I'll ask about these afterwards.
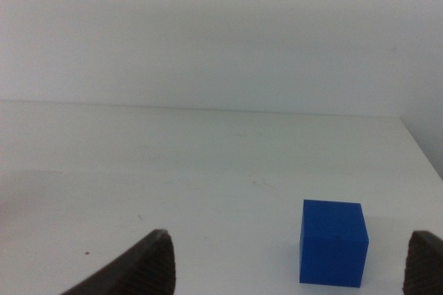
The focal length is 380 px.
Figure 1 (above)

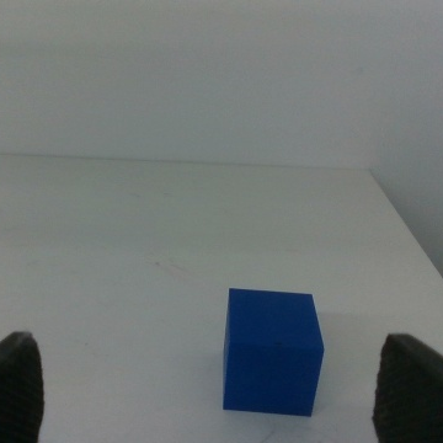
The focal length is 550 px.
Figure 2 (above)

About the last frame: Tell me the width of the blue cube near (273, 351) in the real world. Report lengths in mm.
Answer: 51
